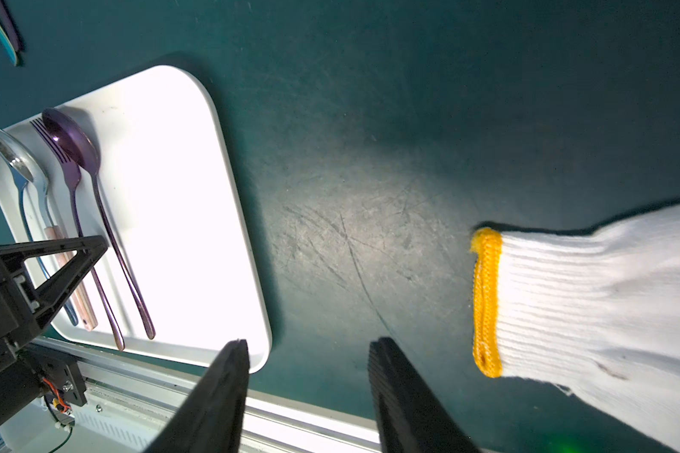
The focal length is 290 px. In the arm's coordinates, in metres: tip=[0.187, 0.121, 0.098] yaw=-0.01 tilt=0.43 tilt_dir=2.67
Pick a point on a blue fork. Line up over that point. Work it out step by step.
Blue fork: pixel (22, 184)
Where the gripper would land: (367, 252)
Offset right in the image ≈ -0.357 m
Offset up in the image ≈ 0.008 m
Image right, in the arm's axes = (cos(yaw), sin(yaw)) = (cos(-0.01), sin(-0.01)) = (1.000, -0.010)
Image up, in the arm's axes = (-sin(yaw), cos(yaw)) = (0.010, 1.000)
Move = offset right · image right + offset up · image up = -0.357 · (1.000, -0.010) + 0.008 · (0.010, 1.000) = (-0.357, 0.012) m
Goal = tip + move = (0.187, 0.121) + (-0.357, 0.012) = (-0.170, 0.133) m
Distance to move = √((-0.357)² + 0.012²) = 0.357 m
Lined up already (within 0.02 m)? 0.357 ≥ 0.02, so no
